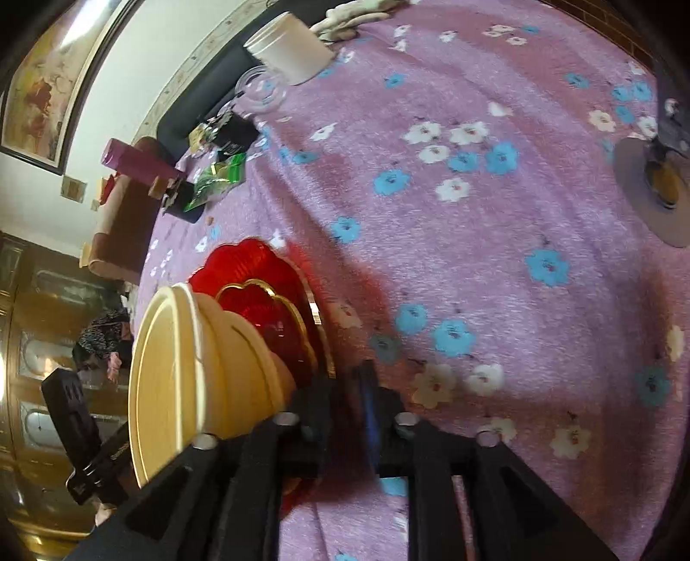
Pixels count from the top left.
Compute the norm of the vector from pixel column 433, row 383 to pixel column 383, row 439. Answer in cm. 6.8
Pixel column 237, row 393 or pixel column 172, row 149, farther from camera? pixel column 172, row 149
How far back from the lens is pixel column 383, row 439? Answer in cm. 7.4
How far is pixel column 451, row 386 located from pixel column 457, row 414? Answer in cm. 1.6
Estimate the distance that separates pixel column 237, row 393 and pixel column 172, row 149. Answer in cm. 172.7
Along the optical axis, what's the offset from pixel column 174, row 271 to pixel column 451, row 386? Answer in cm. -23.6
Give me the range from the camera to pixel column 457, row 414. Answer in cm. 12.0
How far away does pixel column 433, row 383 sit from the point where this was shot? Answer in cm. 13.1
